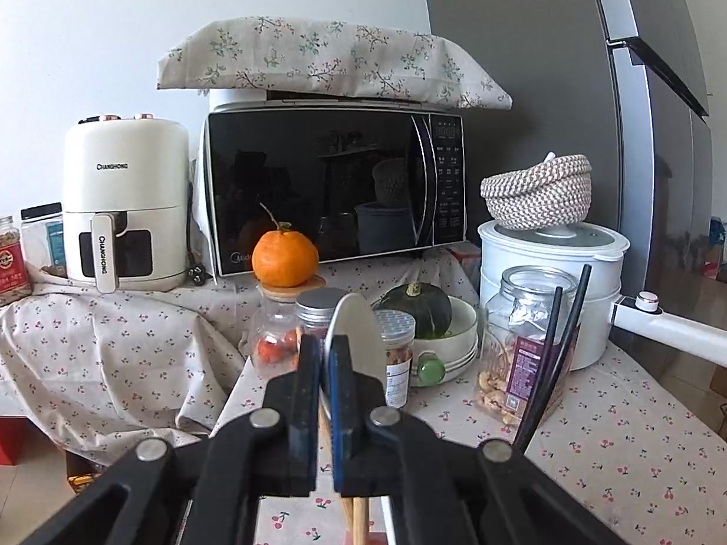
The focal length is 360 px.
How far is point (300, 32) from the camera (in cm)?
46.7
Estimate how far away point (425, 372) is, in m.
0.354
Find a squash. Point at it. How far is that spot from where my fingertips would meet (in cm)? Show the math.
Where the fingertips would meet: pixel (322, 349), depth: about 13.1 cm
Squash: pixel (425, 301), depth: about 44.2 cm
Ahead = object depth - fingertip depth = 44.2 - 13.1 = 31.1 cm
Right of the fingertips: about 13.0 cm
Down from the fingertips: about 2.3 cm
Distance = sqrt(ahead^2 + right^2 + down^2) = sqrt(31.1^2 + 13.0^2 + 2.3^2) = 33.8 cm
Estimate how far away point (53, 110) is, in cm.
63.2
